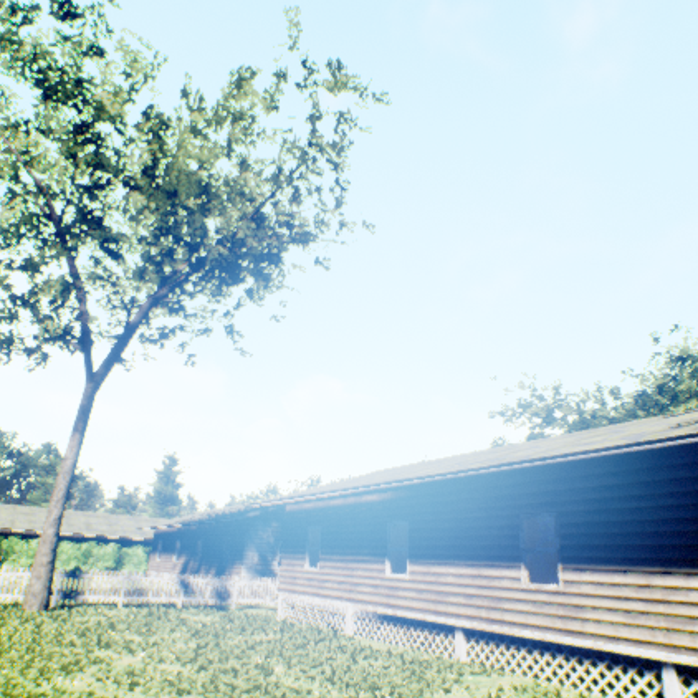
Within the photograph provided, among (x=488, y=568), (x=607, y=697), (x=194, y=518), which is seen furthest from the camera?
(x=194, y=518)

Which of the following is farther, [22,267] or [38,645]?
[22,267]

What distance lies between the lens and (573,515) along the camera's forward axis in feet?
35.2

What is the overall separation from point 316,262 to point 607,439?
23.3m

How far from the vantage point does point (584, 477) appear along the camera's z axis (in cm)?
1077

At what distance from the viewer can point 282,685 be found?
8.77 meters

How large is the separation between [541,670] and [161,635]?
9979 mm

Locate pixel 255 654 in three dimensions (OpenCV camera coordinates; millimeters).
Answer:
(-2184, 7195, 11680)

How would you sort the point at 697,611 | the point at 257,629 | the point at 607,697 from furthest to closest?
the point at 257,629, the point at 607,697, the point at 697,611

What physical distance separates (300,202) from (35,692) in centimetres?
2167

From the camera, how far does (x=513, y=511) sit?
12001 millimetres

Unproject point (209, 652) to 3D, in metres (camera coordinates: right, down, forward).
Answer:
(-3.21, 7.04, 11.51)

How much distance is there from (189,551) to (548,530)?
28232mm

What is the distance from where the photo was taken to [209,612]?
20.1 meters

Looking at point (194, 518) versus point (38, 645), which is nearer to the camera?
point (38, 645)

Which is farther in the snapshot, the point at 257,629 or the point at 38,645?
the point at 257,629

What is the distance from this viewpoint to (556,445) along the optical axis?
498 inches

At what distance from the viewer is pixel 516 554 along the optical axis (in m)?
11.6

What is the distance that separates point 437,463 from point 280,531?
50.7 ft

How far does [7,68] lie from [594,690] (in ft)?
84.9

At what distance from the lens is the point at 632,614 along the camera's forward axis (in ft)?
30.0

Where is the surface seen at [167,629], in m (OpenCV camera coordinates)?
(-5.37, 8.39, 14.91)

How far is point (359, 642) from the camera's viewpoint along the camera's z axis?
13.8 meters
